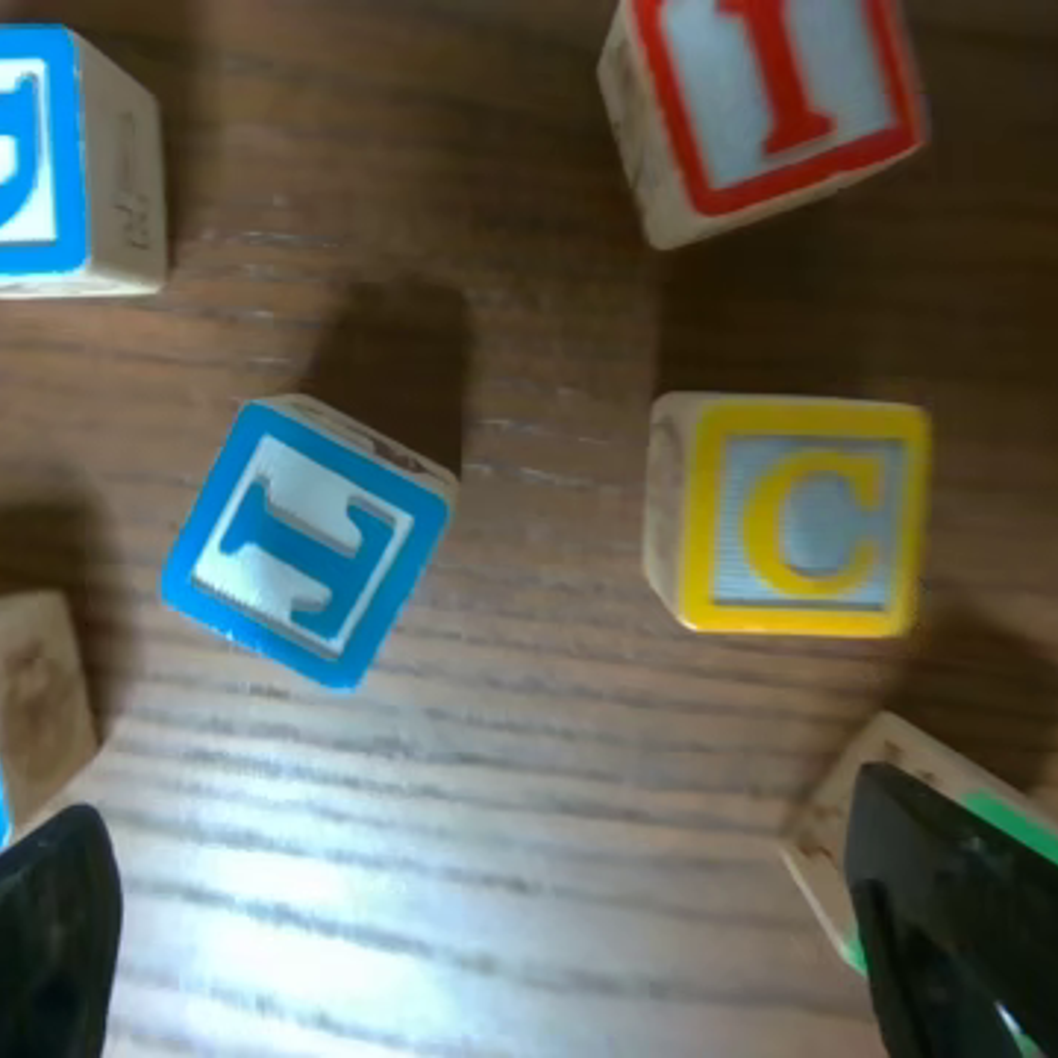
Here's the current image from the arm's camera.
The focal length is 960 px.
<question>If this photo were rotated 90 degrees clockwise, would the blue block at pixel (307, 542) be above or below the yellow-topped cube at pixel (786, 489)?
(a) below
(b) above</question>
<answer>b</answer>
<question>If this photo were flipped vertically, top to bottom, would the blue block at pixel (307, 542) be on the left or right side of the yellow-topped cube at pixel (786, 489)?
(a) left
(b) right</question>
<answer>a</answer>
